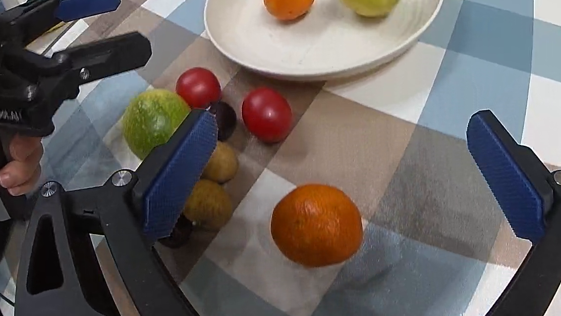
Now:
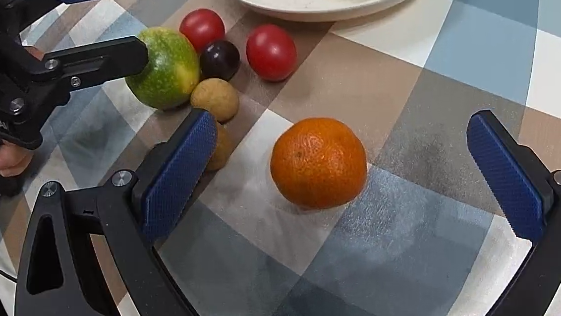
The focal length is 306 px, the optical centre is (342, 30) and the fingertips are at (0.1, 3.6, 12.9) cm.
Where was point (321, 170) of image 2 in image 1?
[319, 236]
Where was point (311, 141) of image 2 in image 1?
[309, 209]
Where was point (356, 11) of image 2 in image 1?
[348, 69]
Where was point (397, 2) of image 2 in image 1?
[390, 55]
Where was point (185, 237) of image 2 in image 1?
[193, 288]
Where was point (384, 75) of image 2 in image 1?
[378, 133]
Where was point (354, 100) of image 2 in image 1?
[349, 159]
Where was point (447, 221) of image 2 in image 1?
[441, 270]
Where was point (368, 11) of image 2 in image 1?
[362, 67]
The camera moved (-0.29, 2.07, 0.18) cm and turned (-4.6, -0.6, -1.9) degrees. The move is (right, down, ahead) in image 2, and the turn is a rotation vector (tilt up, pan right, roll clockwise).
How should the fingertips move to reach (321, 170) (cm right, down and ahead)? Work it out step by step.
In image 1: (319, 236)
Lens distortion: too large to triangulate
Depth by eye ≈ 10.4 cm
Right of the camera ≈ -0.8 cm
Down from the camera ≈ 5.1 cm
Offset = (right, down, depth) − fingertips = (-0.8, 5.1, 10.4) − (0.1, 3.6, 12.9) = (-0.9, 1.5, -2.5) cm
Between the fingers? maybe
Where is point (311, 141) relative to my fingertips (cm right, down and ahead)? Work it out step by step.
In image 1: (309, 209)
Lens distortion: too large to triangulate
Depth by eye ≈ 11.2 cm
Right of the camera ≈ -1.2 cm
Down from the camera ≈ 4.3 cm
Offset = (right, down, depth) − fingertips = (-1.2, 4.3, 11.2) − (0.1, 3.6, 12.9) = (-1.3, 0.7, -1.7) cm
Between the fingers? yes
